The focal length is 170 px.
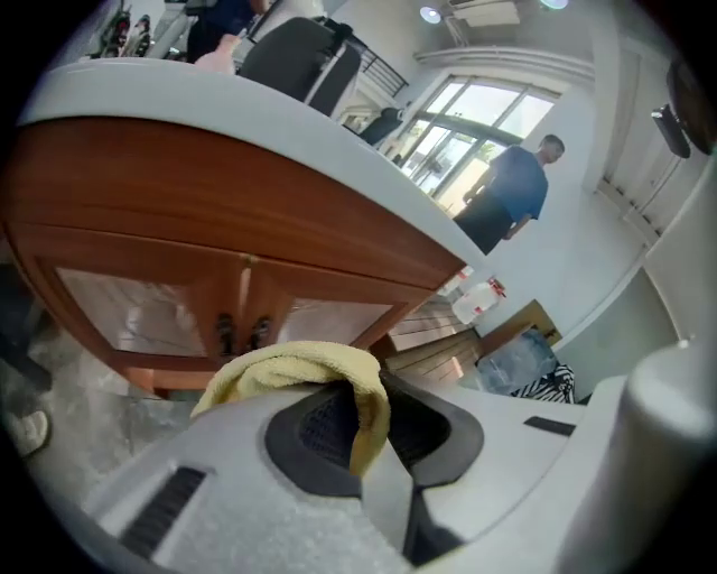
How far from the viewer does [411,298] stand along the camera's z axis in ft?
0.910

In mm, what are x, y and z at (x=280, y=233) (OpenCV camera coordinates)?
(-56, -36, 105)

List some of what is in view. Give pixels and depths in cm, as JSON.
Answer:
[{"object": "wooden cabinet", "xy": [224, 213], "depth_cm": 7.8}]

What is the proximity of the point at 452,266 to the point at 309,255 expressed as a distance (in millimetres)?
205

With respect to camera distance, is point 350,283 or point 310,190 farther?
point 350,283

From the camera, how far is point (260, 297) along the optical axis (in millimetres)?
148

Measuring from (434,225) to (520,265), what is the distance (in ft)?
8.522

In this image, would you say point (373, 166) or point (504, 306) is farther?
point (504, 306)

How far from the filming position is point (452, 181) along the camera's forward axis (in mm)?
2752

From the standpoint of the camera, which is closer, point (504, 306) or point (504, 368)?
point (504, 368)

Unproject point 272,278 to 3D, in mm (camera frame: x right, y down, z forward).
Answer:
(-78, -7, 135)

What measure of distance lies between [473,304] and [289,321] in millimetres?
1850

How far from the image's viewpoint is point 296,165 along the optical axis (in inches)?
2.90

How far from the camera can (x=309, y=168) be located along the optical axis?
78 mm

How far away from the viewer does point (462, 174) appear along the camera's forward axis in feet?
8.525

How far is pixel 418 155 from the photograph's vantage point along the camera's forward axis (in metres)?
3.309

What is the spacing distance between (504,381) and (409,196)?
226.7 cm

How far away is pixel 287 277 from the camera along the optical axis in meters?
0.141
